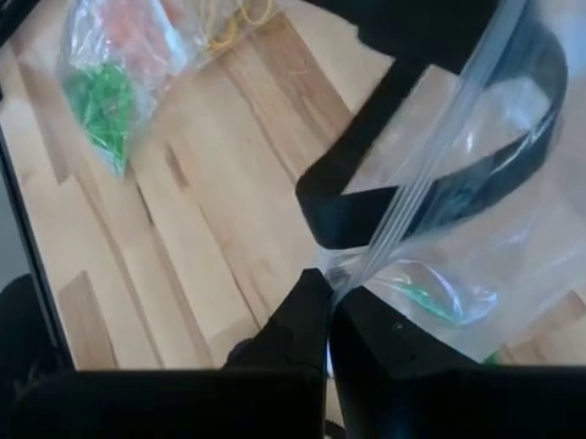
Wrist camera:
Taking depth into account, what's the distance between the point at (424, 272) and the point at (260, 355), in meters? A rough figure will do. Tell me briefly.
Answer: The straight-line distance between the point at (424, 272) and the point at (260, 355) is 0.19 meters.
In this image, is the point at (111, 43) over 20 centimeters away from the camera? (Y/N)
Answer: Y
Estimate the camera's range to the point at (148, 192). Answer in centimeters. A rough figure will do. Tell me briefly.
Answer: In this image, the depth of the point at (148, 192) is roughly 33 centimeters.
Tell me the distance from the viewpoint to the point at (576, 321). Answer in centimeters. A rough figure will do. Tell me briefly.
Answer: Seen from the camera, the point at (576, 321) lies at a depth of 20 centimeters.
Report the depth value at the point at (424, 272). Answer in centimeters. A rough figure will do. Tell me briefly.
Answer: From the viewpoint of this photo, the point at (424, 272) is 23 centimeters away.
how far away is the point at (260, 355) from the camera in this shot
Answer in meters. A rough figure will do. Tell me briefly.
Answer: The distance from the camera to the point at (260, 355) is 0.06 meters.
